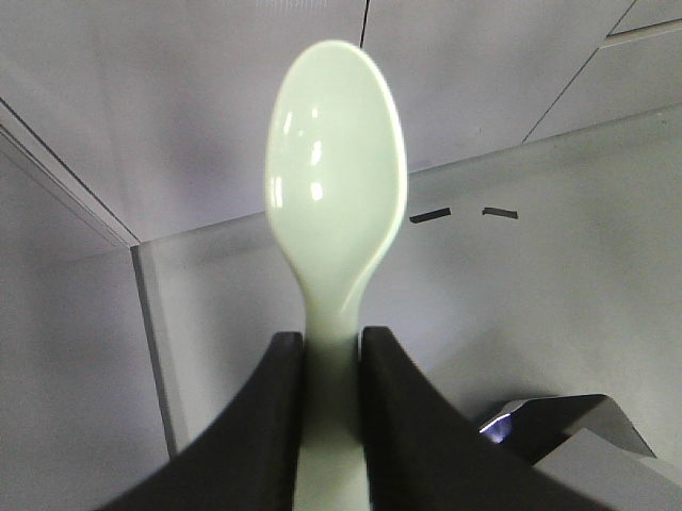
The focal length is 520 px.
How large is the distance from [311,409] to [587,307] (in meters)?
1.240

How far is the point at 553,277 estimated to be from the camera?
120.2 centimetres

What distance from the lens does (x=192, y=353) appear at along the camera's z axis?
109.1cm

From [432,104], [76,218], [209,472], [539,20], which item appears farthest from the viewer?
[432,104]

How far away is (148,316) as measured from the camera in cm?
110.2

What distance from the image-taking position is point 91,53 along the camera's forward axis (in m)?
0.536

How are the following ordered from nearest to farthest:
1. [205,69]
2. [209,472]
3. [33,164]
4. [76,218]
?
[209,472] < [205,69] < [33,164] < [76,218]

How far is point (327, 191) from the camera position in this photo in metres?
0.122

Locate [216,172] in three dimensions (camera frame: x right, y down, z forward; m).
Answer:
(-0.184, -0.101, 0.882)

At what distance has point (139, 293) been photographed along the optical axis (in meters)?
1.058

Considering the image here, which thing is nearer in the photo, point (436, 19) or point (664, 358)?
point (436, 19)

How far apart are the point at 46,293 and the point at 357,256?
715 millimetres

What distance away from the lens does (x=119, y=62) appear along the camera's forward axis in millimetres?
559

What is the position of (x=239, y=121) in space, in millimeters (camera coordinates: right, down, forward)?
(-124, -158, 747)

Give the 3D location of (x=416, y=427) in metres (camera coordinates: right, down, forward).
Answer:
(0.013, 0.029, 0.078)

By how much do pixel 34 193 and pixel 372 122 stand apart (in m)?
0.697

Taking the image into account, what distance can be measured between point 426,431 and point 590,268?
50.66 inches

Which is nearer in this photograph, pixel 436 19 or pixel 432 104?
pixel 436 19

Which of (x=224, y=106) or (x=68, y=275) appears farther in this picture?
(x=68, y=275)

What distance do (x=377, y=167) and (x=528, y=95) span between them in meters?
0.958

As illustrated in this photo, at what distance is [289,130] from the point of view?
0.122 meters

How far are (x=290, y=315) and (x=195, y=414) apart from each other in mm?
275

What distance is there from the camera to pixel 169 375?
1077 mm
